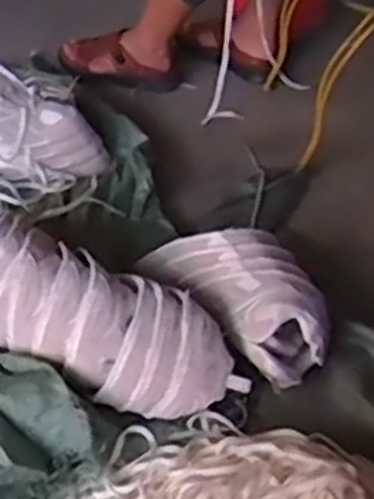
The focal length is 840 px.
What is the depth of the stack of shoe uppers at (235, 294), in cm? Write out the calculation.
Opposite edges: (176, 239), (324, 362)
Real size ≈ 26.5 cm
Size in pixels = √((324 - 176)² + (362 - 239)²) = 192 px
Depth = focal length · real size / size in pixels = 840 · 26.5 / 192 = 115.9 cm
